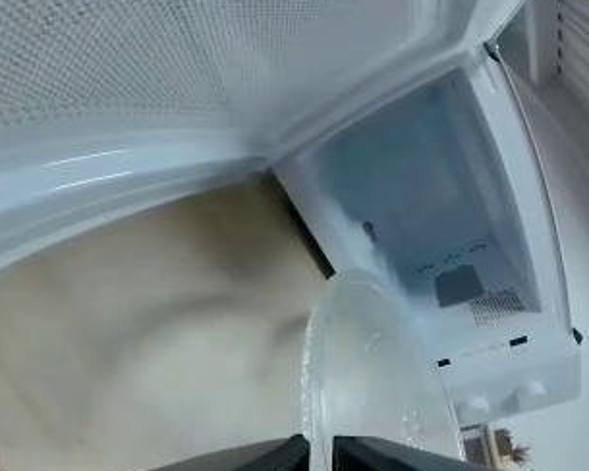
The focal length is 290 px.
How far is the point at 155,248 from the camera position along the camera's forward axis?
0.182 metres

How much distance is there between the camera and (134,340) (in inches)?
5.60

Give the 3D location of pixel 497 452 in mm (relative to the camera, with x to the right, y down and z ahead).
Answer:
(1492, 1536, 1452)

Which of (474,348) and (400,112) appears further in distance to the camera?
(400,112)

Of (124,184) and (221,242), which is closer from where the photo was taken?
(124,184)

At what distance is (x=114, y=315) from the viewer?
14.0cm

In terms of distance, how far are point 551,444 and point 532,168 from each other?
10.220 feet

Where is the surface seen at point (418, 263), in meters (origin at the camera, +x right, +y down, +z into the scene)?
(0.241, 0.049, 0.538)

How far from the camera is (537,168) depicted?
0.223 meters

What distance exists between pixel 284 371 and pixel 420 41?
0.863 feet

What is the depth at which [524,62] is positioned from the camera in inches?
116.62

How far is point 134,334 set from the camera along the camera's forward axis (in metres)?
0.144

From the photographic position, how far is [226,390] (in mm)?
172

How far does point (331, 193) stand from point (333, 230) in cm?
7.3

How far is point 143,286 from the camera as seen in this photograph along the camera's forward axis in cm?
16.3

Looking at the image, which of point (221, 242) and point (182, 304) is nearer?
point (182, 304)
